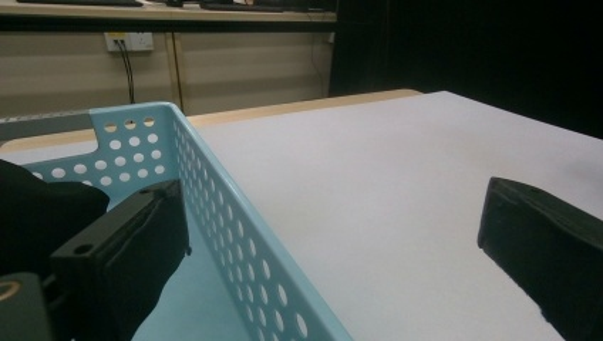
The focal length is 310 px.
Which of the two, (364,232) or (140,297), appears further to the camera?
(364,232)

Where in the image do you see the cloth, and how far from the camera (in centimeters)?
(34, 213), 19.1 centimeters

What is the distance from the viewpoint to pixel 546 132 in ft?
1.712

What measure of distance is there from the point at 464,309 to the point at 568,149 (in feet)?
1.336

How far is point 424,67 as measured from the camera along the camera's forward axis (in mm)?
1330

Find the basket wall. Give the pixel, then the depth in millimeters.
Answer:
(226, 213), 174 millimeters

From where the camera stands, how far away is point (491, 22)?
101.6cm

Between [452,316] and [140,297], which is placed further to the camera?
[452,316]

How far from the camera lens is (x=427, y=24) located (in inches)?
50.33

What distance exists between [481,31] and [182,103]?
127.9 cm

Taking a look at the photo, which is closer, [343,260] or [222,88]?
[343,260]

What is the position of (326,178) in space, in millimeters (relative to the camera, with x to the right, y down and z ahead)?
(27, 8, 345)

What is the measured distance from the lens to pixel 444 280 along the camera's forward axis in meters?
0.229

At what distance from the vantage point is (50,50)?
3.605 feet

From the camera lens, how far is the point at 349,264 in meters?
0.236

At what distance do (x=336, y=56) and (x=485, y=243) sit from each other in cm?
156.9

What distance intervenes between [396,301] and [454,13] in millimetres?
1265

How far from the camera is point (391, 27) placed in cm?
148.4

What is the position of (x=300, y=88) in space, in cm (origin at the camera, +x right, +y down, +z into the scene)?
(-0.6, -50.3, 189.2)
